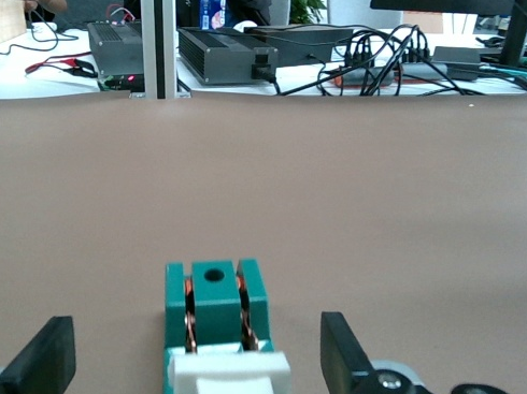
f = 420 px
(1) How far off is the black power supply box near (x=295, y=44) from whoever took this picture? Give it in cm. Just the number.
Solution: 77.2
